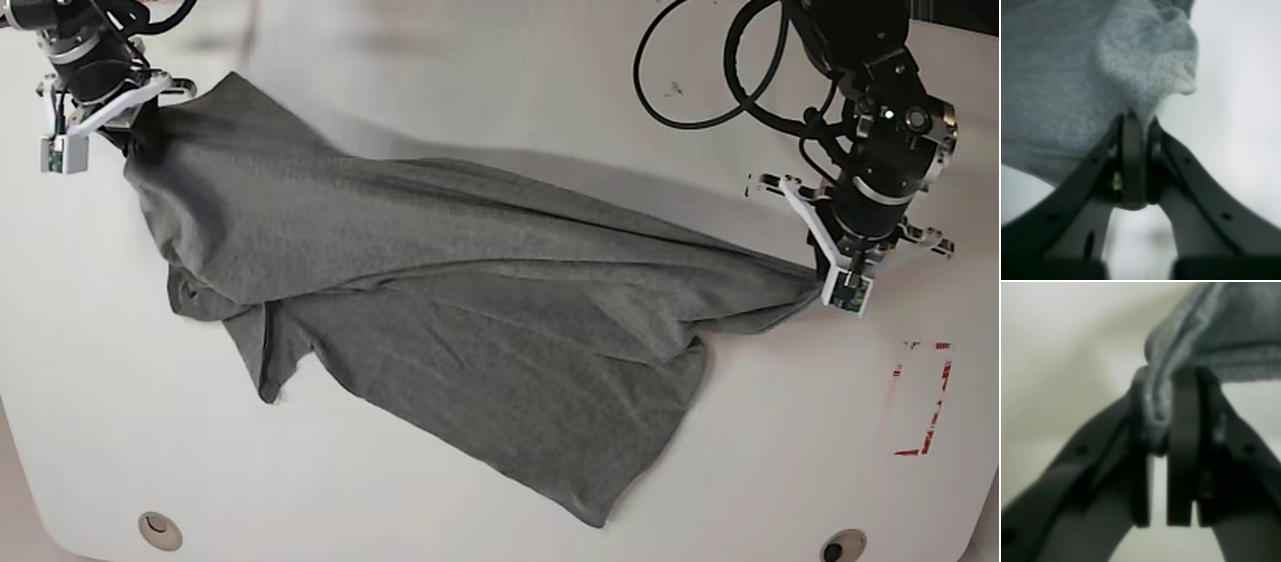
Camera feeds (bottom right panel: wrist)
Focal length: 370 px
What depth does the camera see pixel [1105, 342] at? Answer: 26.9 centimetres.
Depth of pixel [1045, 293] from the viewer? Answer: 29.8 centimetres.
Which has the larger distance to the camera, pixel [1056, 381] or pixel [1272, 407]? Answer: Pixel [1056, 381].
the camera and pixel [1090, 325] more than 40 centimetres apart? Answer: No.
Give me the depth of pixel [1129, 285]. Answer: 26.4 centimetres.
